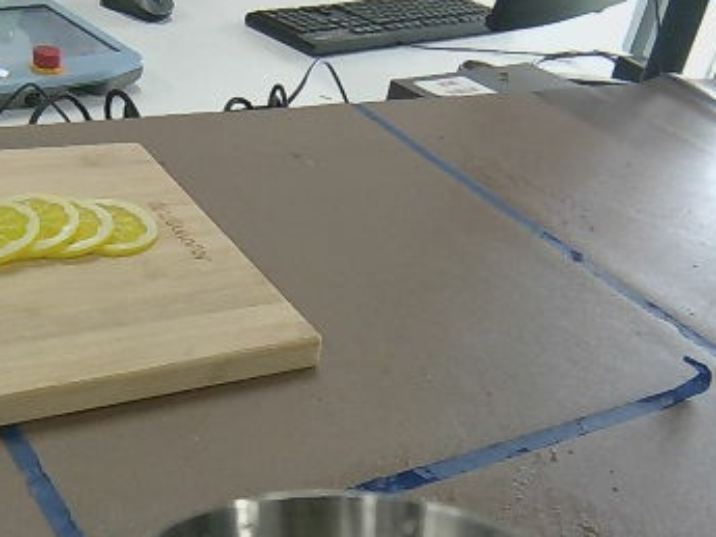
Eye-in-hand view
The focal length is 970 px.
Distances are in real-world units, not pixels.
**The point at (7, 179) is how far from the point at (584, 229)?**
Approximately 15.4 in.

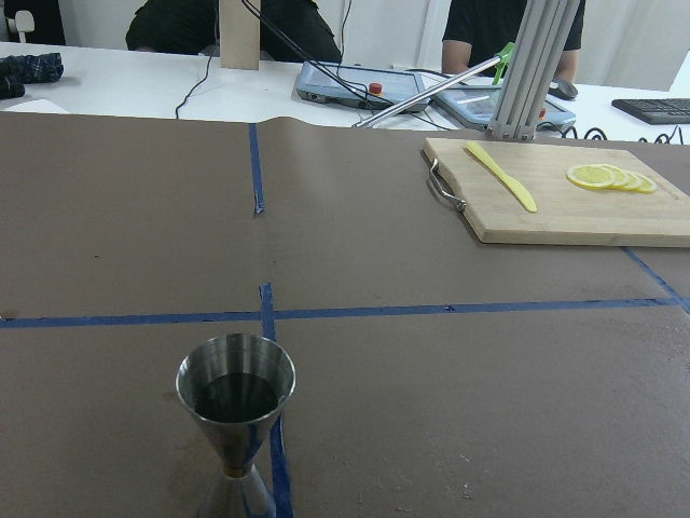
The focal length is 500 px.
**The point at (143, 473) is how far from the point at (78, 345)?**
Approximately 4.6 in.

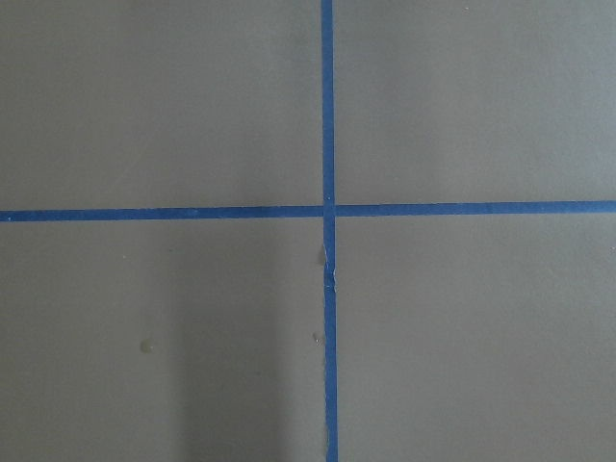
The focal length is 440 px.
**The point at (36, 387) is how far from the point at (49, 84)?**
Approximately 10.8 in.

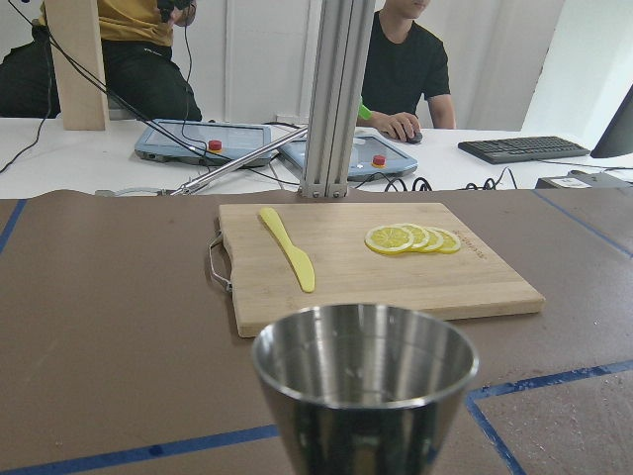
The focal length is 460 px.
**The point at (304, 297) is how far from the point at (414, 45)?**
Approximately 57.5 in.

